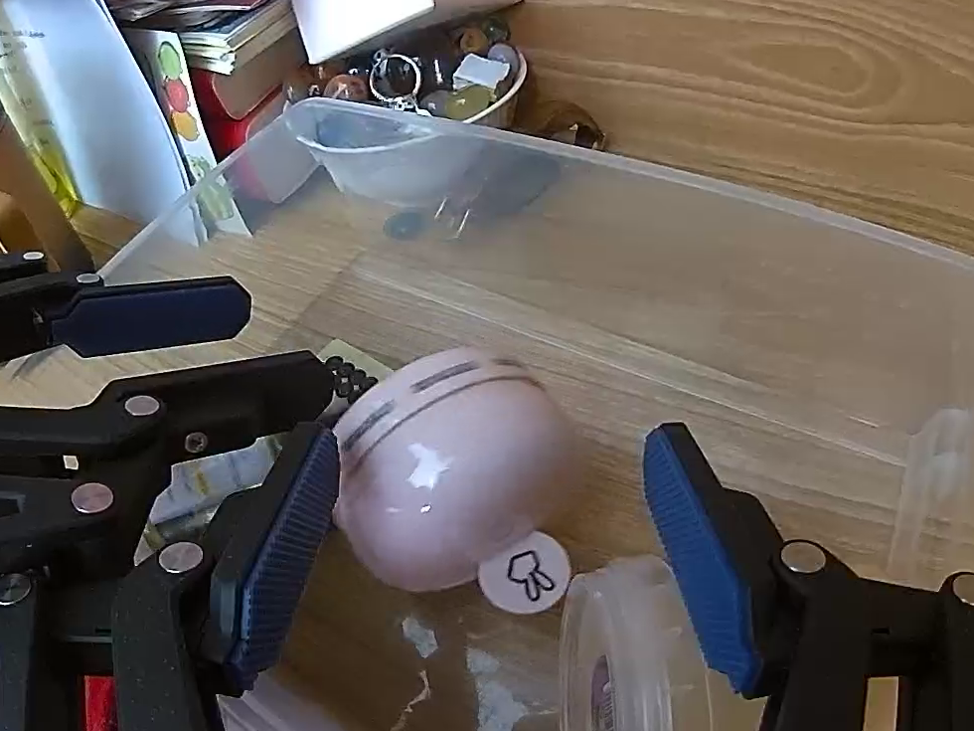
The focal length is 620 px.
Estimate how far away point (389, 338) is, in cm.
23.0
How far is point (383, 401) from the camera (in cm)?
13.1
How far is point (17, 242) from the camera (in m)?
0.189
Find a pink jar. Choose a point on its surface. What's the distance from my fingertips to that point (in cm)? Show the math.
Where the fingertips would meet: pixel (493, 454), depth ≈ 12.9 cm
Pink jar: pixel (443, 470), depth ≈ 12.1 cm
Ahead = object depth − fingertip depth = 12.1 − 12.9 = -0.8 cm
Right of the fingertips ≈ -1.0 cm
Down from the fingertips ≈ 0.1 cm
Straight-line distance = √(ahead² + right² + down²) = √((-0.8)² + (-1.0)² + 0.1²) = 1.3 cm
